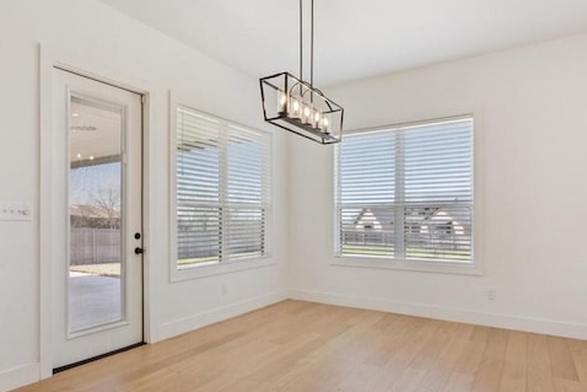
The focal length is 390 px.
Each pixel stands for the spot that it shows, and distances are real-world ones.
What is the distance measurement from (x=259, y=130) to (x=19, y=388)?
3.85 meters

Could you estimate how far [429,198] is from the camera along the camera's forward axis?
483 cm

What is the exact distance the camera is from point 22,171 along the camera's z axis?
2785 millimetres

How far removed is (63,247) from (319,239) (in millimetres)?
3361

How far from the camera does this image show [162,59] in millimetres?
3942

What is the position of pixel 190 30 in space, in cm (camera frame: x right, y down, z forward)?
(-103, -165, 390)

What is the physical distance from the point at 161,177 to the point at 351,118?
2.76 m

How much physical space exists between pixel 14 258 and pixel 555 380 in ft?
13.5

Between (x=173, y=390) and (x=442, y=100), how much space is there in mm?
4229

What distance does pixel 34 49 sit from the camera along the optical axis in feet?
9.49

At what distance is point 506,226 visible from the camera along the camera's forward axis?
4363 mm

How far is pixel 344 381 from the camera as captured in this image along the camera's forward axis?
2869mm

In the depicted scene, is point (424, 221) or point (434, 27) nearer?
point (434, 27)

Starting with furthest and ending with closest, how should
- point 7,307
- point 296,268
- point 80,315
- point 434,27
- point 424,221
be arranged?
point 296,268 > point 424,221 > point 434,27 > point 80,315 > point 7,307

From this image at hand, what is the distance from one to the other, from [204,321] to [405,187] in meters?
2.94

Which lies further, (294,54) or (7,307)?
(294,54)

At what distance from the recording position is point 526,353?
11.6 ft

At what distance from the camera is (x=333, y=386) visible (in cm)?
278

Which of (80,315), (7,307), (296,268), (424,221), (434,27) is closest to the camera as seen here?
(7,307)

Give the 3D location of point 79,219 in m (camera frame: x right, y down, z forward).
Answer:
(-1.83, 0.20, 3.22)

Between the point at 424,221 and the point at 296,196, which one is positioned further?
the point at 296,196

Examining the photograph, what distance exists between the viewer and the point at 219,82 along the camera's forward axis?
4691 millimetres

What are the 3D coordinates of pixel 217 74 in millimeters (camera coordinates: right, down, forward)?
(-914, -1453, 4679)
